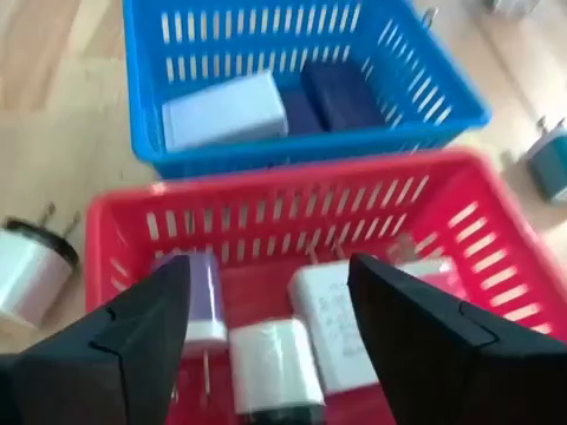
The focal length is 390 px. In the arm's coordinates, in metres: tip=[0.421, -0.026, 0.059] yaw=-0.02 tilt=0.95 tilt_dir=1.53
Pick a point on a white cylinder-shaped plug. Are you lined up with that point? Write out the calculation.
White cylinder-shaped plug: at (271, 357)
Where the gripper would land if lowered straight down: (266, 319)
Gap right in the picture ≈ 0.001 m
Gap up in the picture ≈ -0.014 m
Picture right, in the arm's axes = (cos(yaw), sin(yaw)) = (cos(-0.02), sin(-0.02)) = (1.000, -0.020)
Picture up, in the arm's axes = (-sin(yaw), cos(yaw)) = (0.020, 1.000)
Move = gap right · picture right + gap up · picture up = 0.001 · (1.000, -0.020) + (-0.014) · (0.020, 1.000) = (0.001, -0.014) m
New position = tip + move = (0.421, -0.026) + (0.001, -0.014) = (0.422, -0.040) m
Length of the move = √(0.001² + (-0.014)²) = 0.014 m
Lined up (within 0.02 m)? 0.014 < 0.02, so yes
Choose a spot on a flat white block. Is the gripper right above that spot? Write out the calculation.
Flat white block: at (339, 309)
Where the gripper would land if lowered straight down: (266, 319)
Gap right in the picture ≈ 0.030 m
Gap up in the picture ≈ 0.006 m
Picture right, in the arm's axes = (cos(yaw), sin(yaw)) = (cos(-0.02), sin(-0.02)) = (1.000, -0.020)
Picture up, in the arm's axes = (-sin(yaw), cos(yaw)) = (0.020, 1.000)
Move = gap right · picture right + gap up · picture up = 0.030 · (1.000, -0.020) + 0.006 · (0.020, 1.000) = (0.030, 0.005) m
New position = tip + move = (0.421, -0.026) + (0.030, 0.005) = (0.451, -0.021) m
Length of the move = √(0.030² + 0.005²) = 0.030 m
Lined up (within 0.02 m)? 0.030 ≥ 0.02, so no
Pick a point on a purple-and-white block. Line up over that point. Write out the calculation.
Purple-and-white block: at (200, 300)
Where the gripper would land if lowered straight down: (266, 319)
Gap right in the picture ≈ -0.024 m
Gap up in the picture ≈ 0.006 m
Picture right, in the arm's axes = (cos(yaw), sin(yaw)) = (cos(-0.02), sin(-0.02)) = (1.000, -0.020)
Picture up, in the arm's axes = (-sin(yaw), cos(yaw)) = (0.020, 1.000)
Move = gap right · picture right + gap up · picture up = -0.024 · (1.000, -0.020) + 0.006 · (0.020, 1.000) = (-0.024, 0.006) m
New position = tip + move = (0.421, -0.026) + (-0.024, 0.006) = (0.397, -0.020) m
Length of the move = √((-0.024)² + 0.006²) = 0.025 m
Lined up already (within 0.02 m)? 0.025 ≥ 0.02, so no
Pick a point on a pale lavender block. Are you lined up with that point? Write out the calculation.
Pale lavender block: at (223, 111)
Where the gripper would land if lowered straight down: (266, 319)
Gap right in the picture ≈ -0.018 m
Gap up in the picture ≈ 0.105 m
Picture right, in the arm's axes = (cos(yaw), sin(yaw)) = (cos(-0.02), sin(-0.02)) = (1.000, -0.020)
Picture up, in the arm's axes = (-sin(yaw), cos(yaw)) = (0.020, 1.000)
Move = gap right · picture right + gap up · picture up = -0.018 · (1.000, -0.020) + 0.105 · (0.020, 1.000) = (-0.016, 0.105) m
New position = tip + move = (0.421, -0.026) + (-0.016, 0.105) = (0.405, 0.079) m
Length of the move = √((-0.016)² + 0.105²) = 0.106 m
Lined up (within 0.02 m)? 0.106 ≥ 0.02, so no
